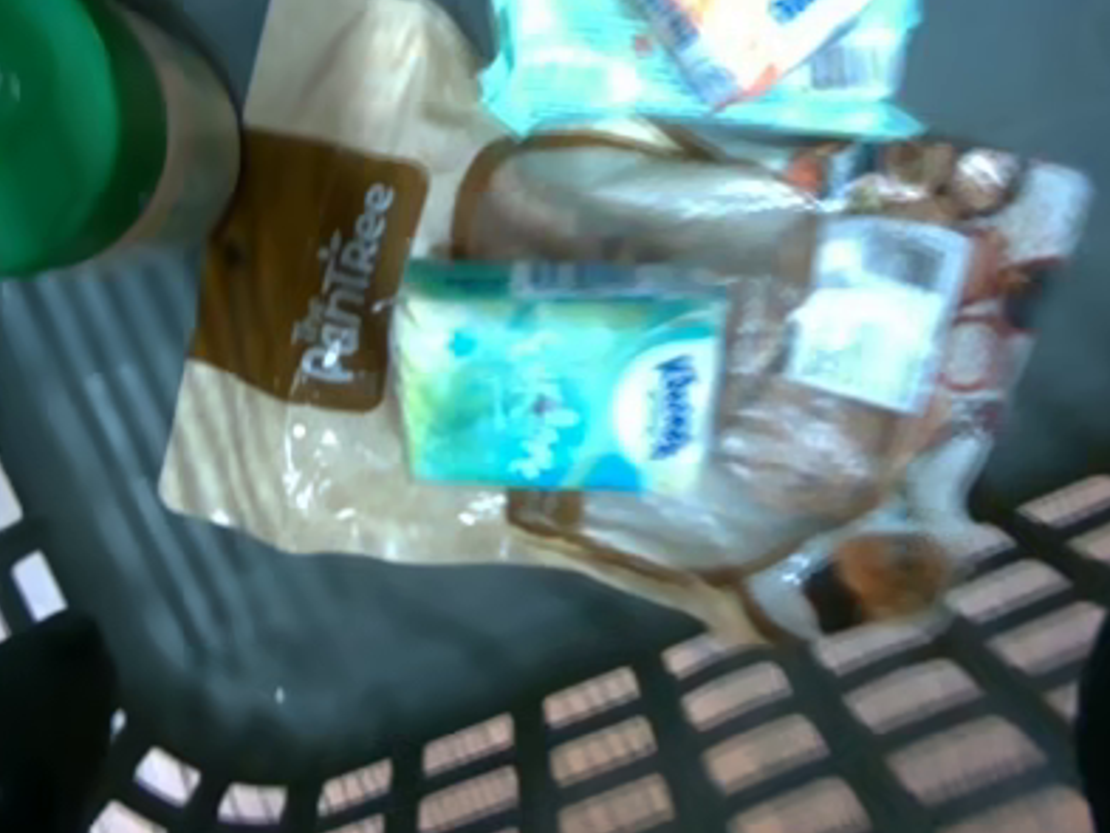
The estimated width of the white label near (874, 314) is 3.5 centimeters.
The estimated depth of the white label near (874, 314) from the camera is 24.1 centimeters.
